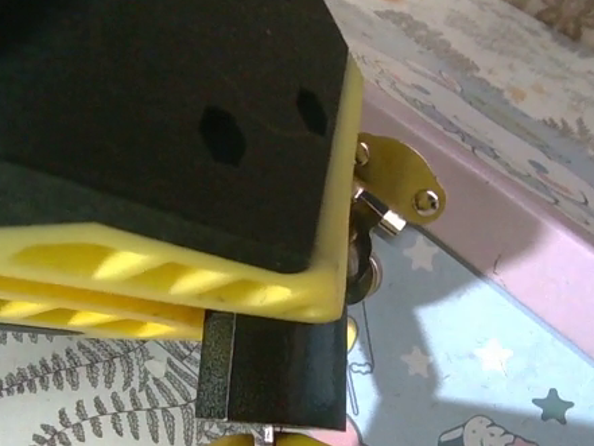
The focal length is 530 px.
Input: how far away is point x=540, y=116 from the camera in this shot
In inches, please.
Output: 15.2
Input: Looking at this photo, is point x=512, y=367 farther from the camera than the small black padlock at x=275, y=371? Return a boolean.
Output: true
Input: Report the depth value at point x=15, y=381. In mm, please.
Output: 146
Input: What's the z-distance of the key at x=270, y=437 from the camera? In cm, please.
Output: 8.5
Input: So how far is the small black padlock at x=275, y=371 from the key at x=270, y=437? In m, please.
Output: 0.014
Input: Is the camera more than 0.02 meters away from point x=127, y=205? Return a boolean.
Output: true
